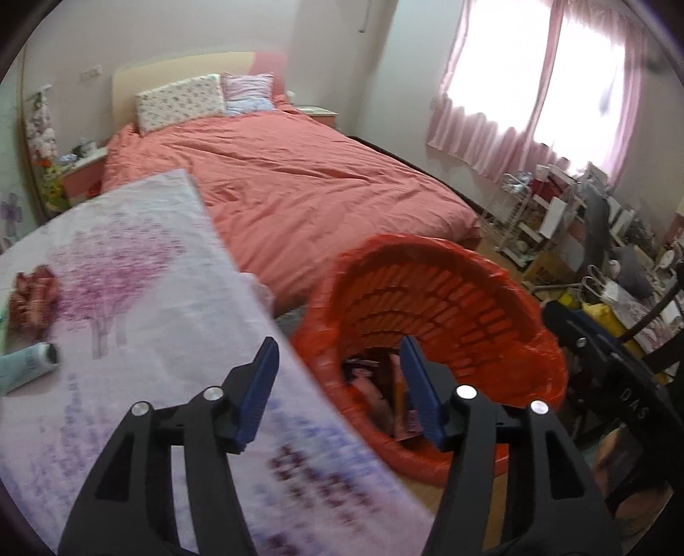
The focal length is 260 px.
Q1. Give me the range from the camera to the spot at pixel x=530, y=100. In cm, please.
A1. 127.5 cm.

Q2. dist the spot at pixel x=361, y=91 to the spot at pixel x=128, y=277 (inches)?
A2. 124.9 in.

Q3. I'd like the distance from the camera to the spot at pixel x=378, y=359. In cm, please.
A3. 43.5 cm.

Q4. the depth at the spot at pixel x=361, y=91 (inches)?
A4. 96.8 in.

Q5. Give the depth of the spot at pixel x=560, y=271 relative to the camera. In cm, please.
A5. 129.7 cm.

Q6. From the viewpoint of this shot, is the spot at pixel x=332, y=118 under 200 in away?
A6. Yes.

